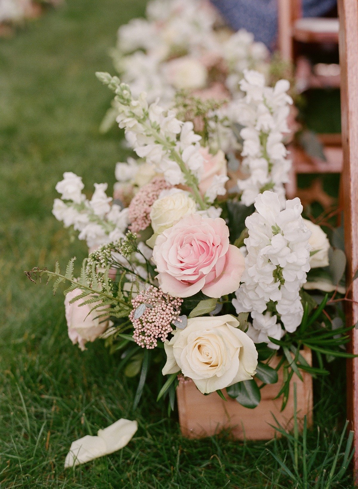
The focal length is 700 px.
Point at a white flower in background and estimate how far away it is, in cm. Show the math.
Position in the image: (275, 260)
Edge pixels: (277, 196), (285, 328)
Apparent span = sqrt((285 - 277)^2 + (328 - 196)^2) = 132 px
Physical span ≈ 12.6 cm
Distance = focal length * physical span / apparent span = 700 * 12.6 / 132 = 66.8 cm
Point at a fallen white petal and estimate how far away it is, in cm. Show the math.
Position in the image: (100, 443)
Edge pixels: (64, 461), (137, 424)
Apparent span = sqrt((137 - 64)^2 + (461 - 424)^2) = 82 px
Physical span ≈ 9.1 cm
Distance = focal length * physical span / apparent span = 700 * 9.1 / 82 = 77.7 cm
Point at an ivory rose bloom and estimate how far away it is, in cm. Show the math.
Position in the image: (212, 353)
Edge pixels: (165, 349), (257, 356)
Apparent span = sqrt((257 - 165)^2 + (356 - 349)^2) = 92 px
Physical span ≈ 8.9 cm
Distance = focal length * physical span / apparent span = 700 * 8.9 / 92 = 67.7 cm
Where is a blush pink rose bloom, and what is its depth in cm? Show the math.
Position in the image: (197, 258)
Edge pixels: (154, 248), (242, 270)
Apparent span = sqrt((242 - 154)^2 + (270 - 248)^2) = 91 px
Physical span ≈ 8.9 cm
Distance = focal length * physical span / apparent span = 700 * 8.9 / 91 = 68.5 cm
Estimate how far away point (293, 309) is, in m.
0.706
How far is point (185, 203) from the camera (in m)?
0.744
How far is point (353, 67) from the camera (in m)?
0.760
